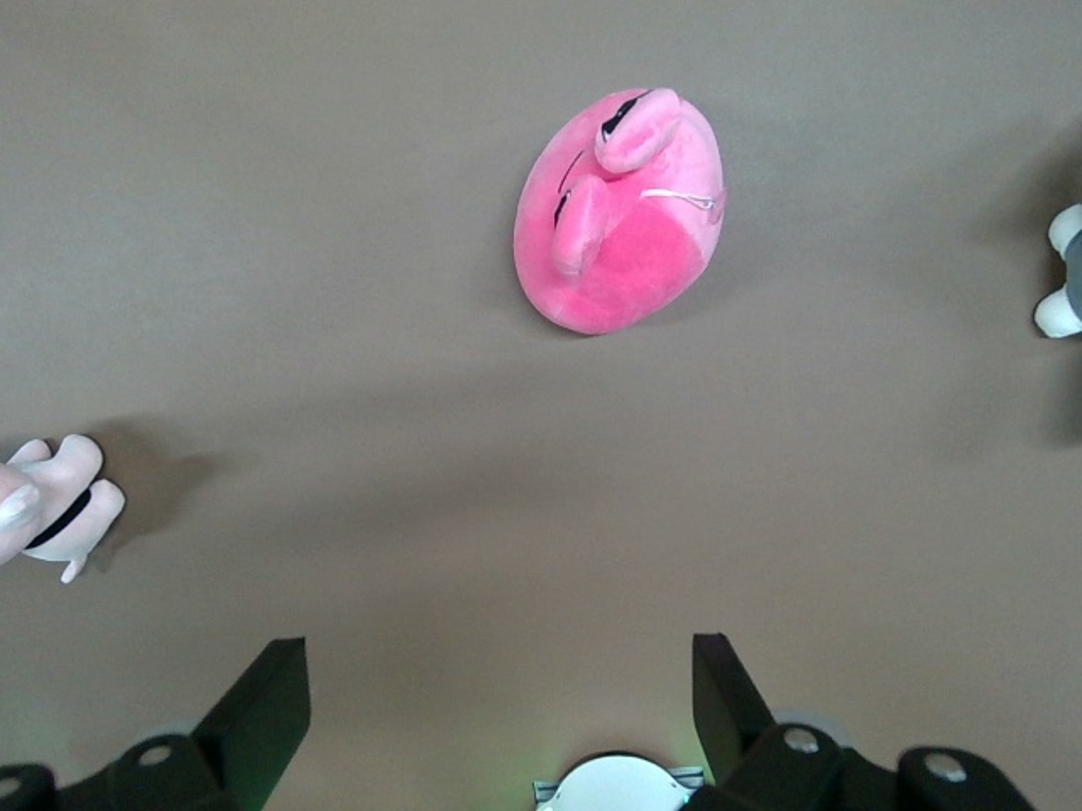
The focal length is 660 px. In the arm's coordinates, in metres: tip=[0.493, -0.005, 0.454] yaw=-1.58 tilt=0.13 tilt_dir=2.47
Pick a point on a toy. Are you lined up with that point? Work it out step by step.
Toy: pixel (621, 206)
Spot straight below the gripper: (566, 365)
Gap right in the image ≈ 0.043 m
Gap up in the image ≈ 0.130 m
Image right, in the arm's axes = (cos(yaw), sin(yaw)) = (cos(-1.58), sin(-1.58)) = (-0.009, -1.000)
Image up, in the arm's axes = (-sin(yaw), cos(yaw)) = (1.000, -0.009)
Move = gap right · image right + gap up · image up = 0.043 · (-0.009, -1.000) + 0.130 · (1.000, -0.009) = (0.130, -0.044) m
Target = tip + move = (0.493, -0.005) + (0.130, -0.044) = (0.623, -0.049) m
Length of the move = √(0.130² + (-0.044)²) = 0.137 m
Lined up (within 0.02 m)? 0.137 ≥ 0.02, so no
